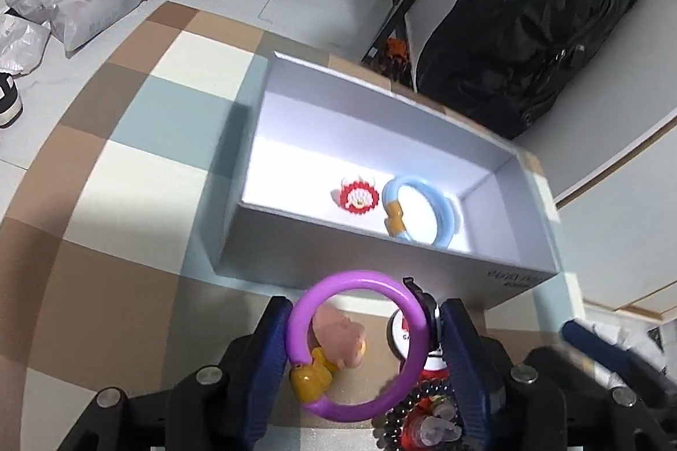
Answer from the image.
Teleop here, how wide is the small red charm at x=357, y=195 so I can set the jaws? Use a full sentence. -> The width across the small red charm at x=357, y=195 works out to 0.023 m.
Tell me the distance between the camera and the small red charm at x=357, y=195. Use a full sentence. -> The distance between the lens and the small red charm at x=357, y=195 is 0.205 m.
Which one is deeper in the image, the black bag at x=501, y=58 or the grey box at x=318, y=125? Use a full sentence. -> Given the grey box at x=318, y=125 and the black bag at x=501, y=58, the farther one from the lens is the black bag.
